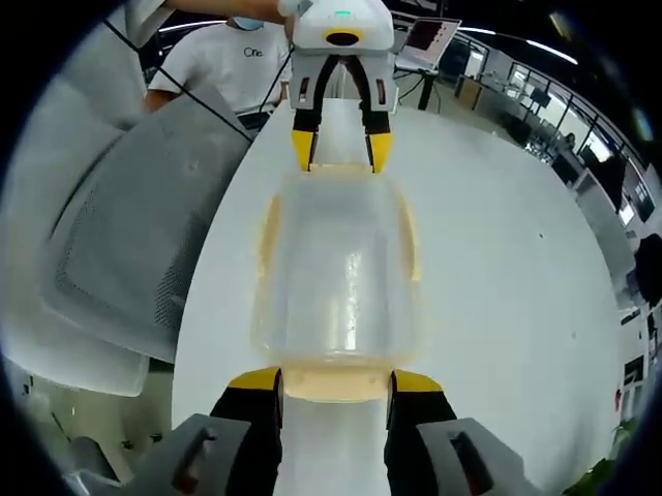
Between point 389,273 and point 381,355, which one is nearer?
point 381,355

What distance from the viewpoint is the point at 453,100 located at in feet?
10.093

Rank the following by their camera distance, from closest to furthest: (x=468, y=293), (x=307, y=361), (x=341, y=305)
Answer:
(x=307, y=361)
(x=341, y=305)
(x=468, y=293)

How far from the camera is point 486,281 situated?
0.758 ft

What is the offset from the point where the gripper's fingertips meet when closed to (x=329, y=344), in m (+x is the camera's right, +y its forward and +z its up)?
(-0.014, 0.047, -0.012)

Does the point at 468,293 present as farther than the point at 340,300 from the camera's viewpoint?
Yes

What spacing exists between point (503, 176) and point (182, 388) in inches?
27.09

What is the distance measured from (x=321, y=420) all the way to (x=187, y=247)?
0.264 m

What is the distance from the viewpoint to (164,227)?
0.221 metres

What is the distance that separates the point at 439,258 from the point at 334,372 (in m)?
0.198

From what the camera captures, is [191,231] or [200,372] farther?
[191,231]

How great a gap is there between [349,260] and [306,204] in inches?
3.43

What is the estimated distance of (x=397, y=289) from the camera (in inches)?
8.32

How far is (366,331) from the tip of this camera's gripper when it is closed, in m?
0.062

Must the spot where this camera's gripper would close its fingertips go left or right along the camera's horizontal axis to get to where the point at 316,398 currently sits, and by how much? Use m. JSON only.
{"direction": "left", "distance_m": 0.021}

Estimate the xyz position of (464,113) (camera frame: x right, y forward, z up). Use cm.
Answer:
(242.2, 271.2, 277.6)

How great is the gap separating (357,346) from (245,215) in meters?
0.212

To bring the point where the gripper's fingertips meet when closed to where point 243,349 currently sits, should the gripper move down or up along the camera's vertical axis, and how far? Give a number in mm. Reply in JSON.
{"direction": "down", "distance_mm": 26}

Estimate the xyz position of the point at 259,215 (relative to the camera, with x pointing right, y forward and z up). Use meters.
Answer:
(-0.095, 0.267, 0.064)

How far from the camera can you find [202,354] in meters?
0.178

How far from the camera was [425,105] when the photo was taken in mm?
664

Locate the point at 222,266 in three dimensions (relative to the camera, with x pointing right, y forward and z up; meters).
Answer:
(-0.126, 0.229, -0.002)

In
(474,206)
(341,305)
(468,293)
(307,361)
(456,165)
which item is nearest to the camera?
(307,361)

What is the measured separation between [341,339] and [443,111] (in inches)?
151.93

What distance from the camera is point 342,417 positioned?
6.27 inches

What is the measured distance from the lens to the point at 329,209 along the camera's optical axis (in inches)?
9.40

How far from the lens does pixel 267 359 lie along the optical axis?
183 mm
